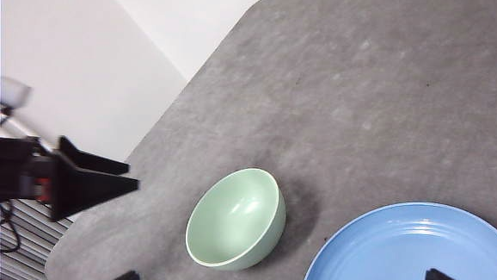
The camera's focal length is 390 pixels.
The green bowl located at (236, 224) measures 131 millimetres across.
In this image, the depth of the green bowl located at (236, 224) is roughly 530 millimetres.
